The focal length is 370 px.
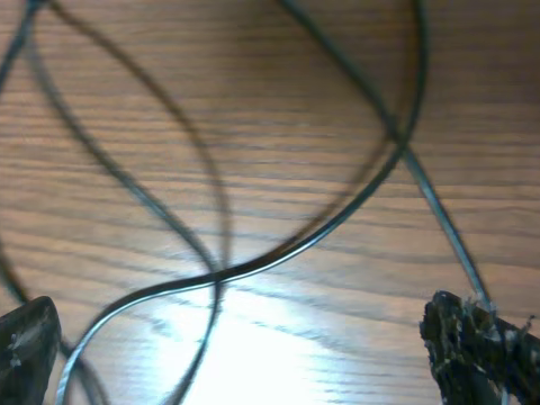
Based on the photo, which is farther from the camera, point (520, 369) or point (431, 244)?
point (431, 244)

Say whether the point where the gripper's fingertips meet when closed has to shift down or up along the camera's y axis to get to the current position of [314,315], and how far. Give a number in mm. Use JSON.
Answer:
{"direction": "down", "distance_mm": 24}

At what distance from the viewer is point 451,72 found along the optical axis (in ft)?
0.581

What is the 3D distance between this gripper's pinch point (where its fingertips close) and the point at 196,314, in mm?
107

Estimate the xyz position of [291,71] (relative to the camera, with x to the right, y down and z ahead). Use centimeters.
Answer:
(1.0, -6.4, 17.9)

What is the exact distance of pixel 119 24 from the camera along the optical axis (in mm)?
179

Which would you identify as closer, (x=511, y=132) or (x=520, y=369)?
(x=520, y=369)

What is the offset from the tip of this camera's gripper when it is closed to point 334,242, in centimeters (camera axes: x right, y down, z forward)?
(4.2, -1.4, 9.3)

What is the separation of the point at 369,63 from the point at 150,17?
111mm

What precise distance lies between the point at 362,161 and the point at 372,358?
101 millimetres

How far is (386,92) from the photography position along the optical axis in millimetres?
179

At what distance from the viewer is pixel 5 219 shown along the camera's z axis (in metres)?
0.193

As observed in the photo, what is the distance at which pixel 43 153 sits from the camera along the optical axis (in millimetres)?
188

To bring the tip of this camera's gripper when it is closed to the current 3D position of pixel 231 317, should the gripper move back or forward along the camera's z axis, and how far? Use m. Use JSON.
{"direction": "forward", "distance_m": 0.099}

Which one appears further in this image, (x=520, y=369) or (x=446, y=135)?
(x=446, y=135)

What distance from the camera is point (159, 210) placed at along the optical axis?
0.189 meters

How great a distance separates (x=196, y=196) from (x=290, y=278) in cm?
6.5

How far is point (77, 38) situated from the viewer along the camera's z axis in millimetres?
181

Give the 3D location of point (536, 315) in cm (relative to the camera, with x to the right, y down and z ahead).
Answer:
(12.7, 5.4, 18.8)

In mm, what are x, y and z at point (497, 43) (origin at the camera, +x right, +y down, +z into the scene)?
(103, -72, 175)

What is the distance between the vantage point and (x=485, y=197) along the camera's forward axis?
183mm

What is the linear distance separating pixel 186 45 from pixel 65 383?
20.1cm

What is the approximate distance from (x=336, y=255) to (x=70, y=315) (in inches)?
5.98

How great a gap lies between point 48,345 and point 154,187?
4.43 inches

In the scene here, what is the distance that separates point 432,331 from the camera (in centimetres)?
9.6
